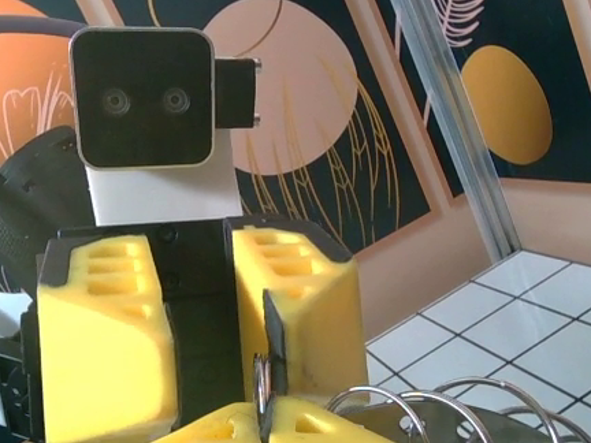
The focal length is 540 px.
point [119, 62] depth (centimeters): 16
point [18, 343] depth (centimeters): 28
point [381, 218] depth (centimeters): 87
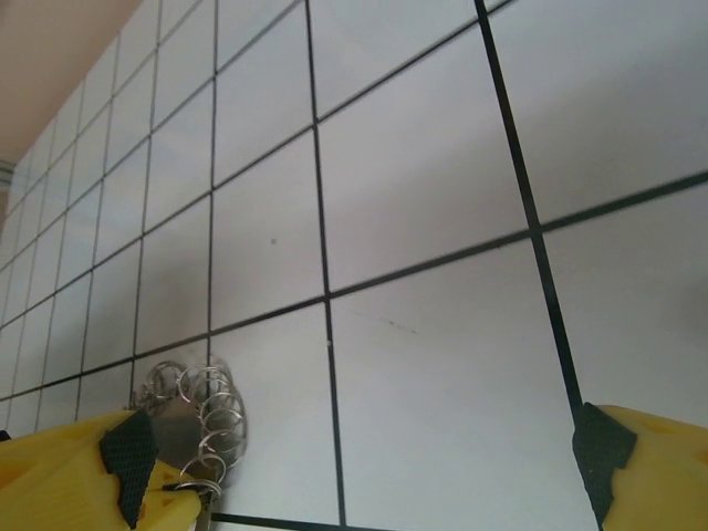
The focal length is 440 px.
point [550, 261] depth (centimeters): 15
point [426, 397] depth (centimeters): 17
point [657, 167] depth (centimeters): 13
